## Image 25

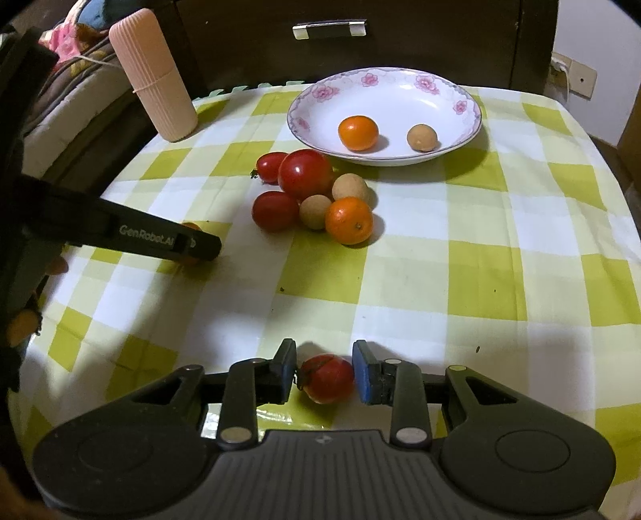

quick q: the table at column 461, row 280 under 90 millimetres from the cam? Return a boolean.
False
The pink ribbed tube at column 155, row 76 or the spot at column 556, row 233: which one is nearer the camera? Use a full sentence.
Of the two, the pink ribbed tube at column 155, row 76 and the spot at column 556, row 233, the one nearest the camera is the spot at column 556, row 233.
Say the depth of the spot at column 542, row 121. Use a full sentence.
The z-distance from the camera to the spot at column 542, row 121 is 231 millimetres.
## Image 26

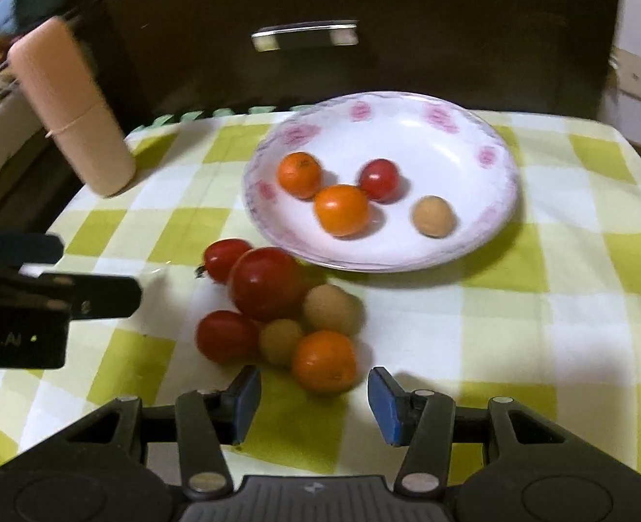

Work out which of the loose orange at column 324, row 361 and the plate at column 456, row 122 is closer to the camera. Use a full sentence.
Of the loose orange at column 324, row 361 and the plate at column 456, row 122, the camera is closer to the loose orange.
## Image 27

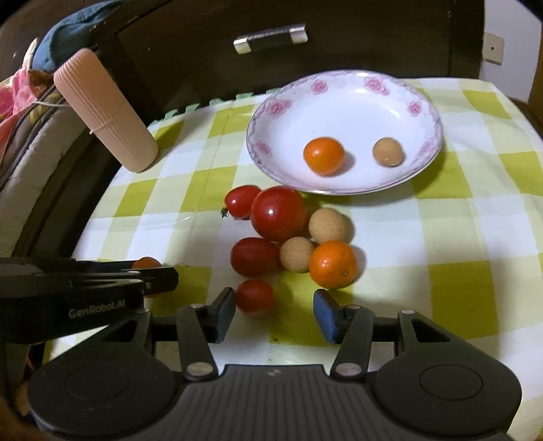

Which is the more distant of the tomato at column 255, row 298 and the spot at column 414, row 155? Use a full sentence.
For the tomato at column 255, row 298 versus the spot at column 414, row 155, the deeper object is the spot at column 414, row 155.
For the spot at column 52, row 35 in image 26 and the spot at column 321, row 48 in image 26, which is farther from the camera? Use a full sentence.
Between the spot at column 321, row 48 in image 26 and the spot at column 52, row 35 in image 26, the one that lies farther from the camera is the spot at column 321, row 48 in image 26.
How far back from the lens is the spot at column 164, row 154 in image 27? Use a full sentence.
The distance from the camera to the spot at column 164, row 154 in image 27 comes out to 303 millimetres.
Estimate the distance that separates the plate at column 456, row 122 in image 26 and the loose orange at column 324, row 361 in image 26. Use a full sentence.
The distance separating the plate at column 456, row 122 in image 26 and the loose orange at column 324, row 361 in image 26 is roughly 203 millimetres.
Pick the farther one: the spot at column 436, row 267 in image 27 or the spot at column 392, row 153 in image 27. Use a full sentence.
Measured from the camera, the farther of the spot at column 436, row 267 in image 27 and the spot at column 392, row 153 in image 27 is the spot at column 392, row 153 in image 27.
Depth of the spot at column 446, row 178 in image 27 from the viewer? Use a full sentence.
The camera sees the spot at column 446, row 178 in image 27 at a depth of 177 millimetres.
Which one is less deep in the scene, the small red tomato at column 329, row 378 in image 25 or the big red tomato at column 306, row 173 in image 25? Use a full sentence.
Between the small red tomato at column 329, row 378 in image 25 and the big red tomato at column 306, row 173 in image 25, the lens is nearest to the small red tomato.
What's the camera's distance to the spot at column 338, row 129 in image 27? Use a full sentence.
From the lens, the spot at column 338, row 129 in image 27 is about 229 millimetres away.
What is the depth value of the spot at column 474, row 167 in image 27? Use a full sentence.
Looking through the camera, the spot at column 474, row 167 in image 27 is about 170 millimetres away.
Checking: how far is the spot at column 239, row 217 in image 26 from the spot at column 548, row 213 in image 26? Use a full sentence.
Going straight from the spot at column 239, row 217 in image 26 to the spot at column 548, row 213 in image 26 covers 223 millimetres.
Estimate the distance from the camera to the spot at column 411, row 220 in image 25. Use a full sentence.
The spot at column 411, row 220 in image 25 sits 205 millimetres from the camera.
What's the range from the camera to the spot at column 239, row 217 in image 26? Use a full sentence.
The camera sees the spot at column 239, row 217 in image 26 at a depth of 261 millimetres.
